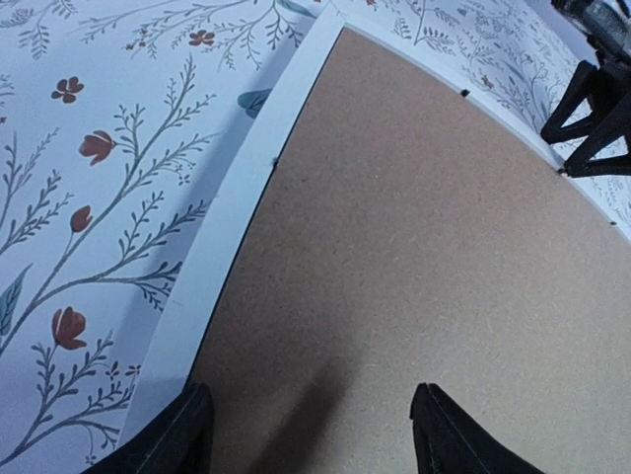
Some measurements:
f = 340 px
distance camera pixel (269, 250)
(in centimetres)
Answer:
Roughly 12.1 cm from the viewpoint.
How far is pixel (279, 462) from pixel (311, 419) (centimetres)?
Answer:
About 2.0 cm, straight-line.
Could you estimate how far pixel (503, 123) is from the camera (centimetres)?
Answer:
It's roughly 19.5 cm from the lens.
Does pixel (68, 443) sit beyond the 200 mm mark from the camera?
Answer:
No
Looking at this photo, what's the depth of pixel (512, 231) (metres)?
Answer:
Close to 0.166 m.
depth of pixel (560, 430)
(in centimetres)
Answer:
Approximately 14.1 cm.
